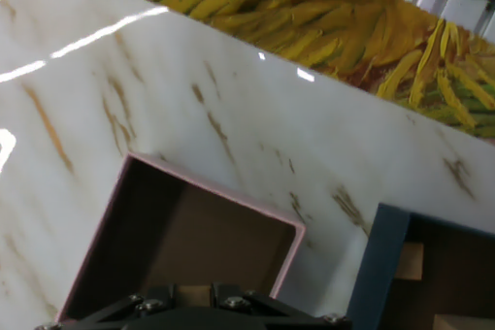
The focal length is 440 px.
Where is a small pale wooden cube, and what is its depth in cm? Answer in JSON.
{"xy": [412, 252], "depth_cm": 35.2}
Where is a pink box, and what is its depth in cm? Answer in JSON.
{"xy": [188, 233], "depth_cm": 39.8}
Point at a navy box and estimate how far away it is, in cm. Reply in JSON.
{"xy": [462, 286], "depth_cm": 37.9}
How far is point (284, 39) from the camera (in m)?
0.39
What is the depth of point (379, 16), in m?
0.38
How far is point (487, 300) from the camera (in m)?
0.38
